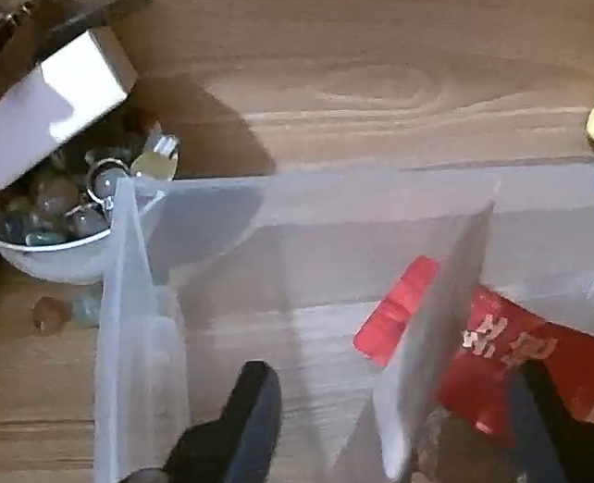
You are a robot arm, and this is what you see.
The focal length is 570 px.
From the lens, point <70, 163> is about 24.4cm away.
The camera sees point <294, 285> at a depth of 26.5cm.
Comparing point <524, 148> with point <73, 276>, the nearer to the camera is point <73, 276>.
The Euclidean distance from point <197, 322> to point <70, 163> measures 9.4cm.
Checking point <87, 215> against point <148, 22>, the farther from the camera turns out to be point <148, 22>.
